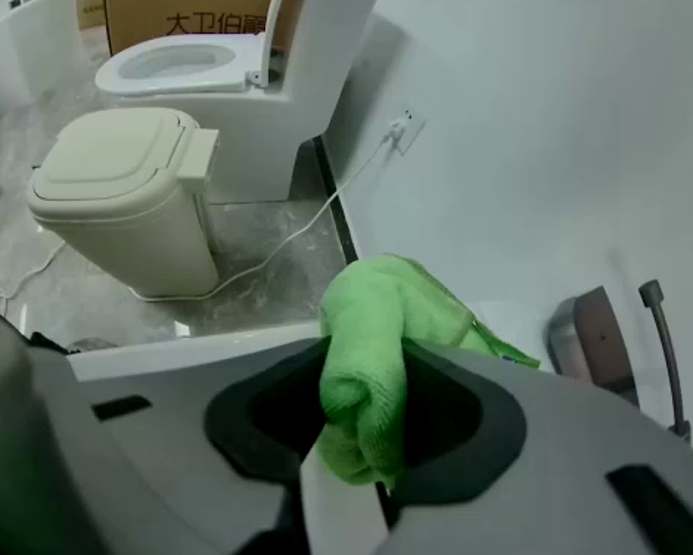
**Question:** In terms of distance to the camera, which is greater: point (463, 151) or the cloth at (369, 356)?
**Answer:** Point (463, 151).

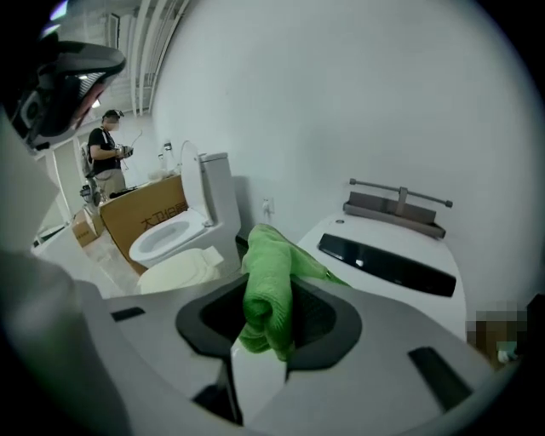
**Question:** In terms of distance to the camera, which is greater: the lid at (383, 280) or the cloth at (268, 293)?
**Answer:** The lid.

